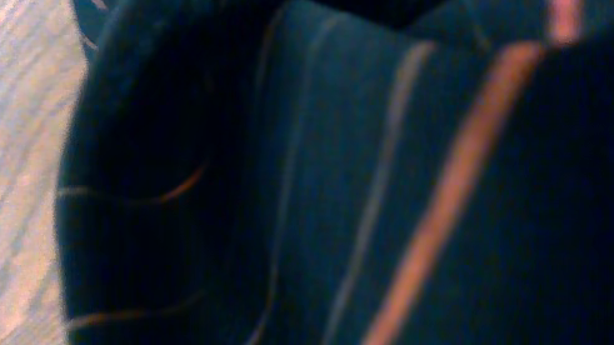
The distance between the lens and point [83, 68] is 17 centimetres.
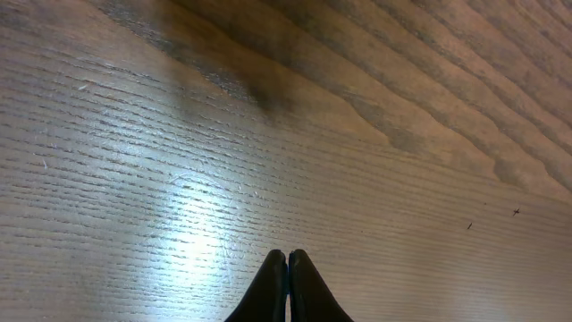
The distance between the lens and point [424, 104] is 14 centimetres.
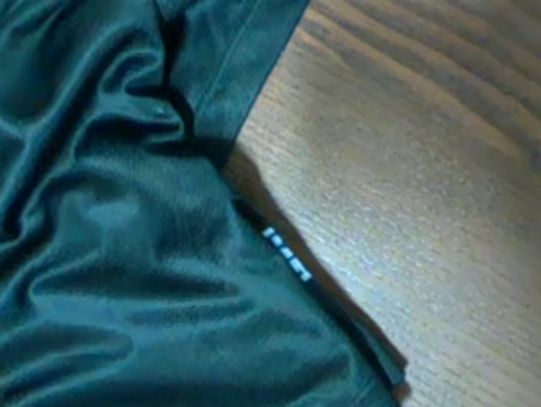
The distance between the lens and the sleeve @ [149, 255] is 25 centimetres.
